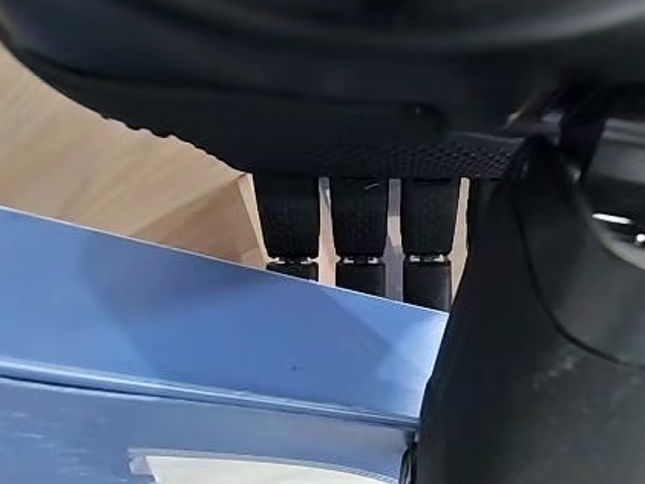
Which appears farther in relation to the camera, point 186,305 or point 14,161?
point 14,161

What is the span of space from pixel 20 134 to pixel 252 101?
15.55 inches

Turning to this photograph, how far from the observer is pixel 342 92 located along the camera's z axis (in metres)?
0.061

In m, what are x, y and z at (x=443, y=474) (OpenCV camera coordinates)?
(0.020, 0.039, 0.075)

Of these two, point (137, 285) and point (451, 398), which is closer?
point (451, 398)

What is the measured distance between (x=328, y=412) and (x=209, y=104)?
0.214ft

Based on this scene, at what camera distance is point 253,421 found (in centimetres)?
10.0

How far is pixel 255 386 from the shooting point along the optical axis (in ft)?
0.328

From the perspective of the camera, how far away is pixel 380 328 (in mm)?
119

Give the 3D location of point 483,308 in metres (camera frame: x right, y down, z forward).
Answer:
(0.023, 0.009, 0.063)

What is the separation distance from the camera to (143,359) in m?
0.102

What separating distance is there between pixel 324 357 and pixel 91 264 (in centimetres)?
5.8

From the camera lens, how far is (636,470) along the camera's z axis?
0.057 metres

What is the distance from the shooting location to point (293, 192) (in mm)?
133

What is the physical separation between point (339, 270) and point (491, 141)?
0.270 ft

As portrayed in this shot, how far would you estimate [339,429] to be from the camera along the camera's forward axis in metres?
0.100

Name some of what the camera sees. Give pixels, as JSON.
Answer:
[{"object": "folder", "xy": [120, 330]}]

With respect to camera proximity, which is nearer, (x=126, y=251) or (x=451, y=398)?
(x=451, y=398)
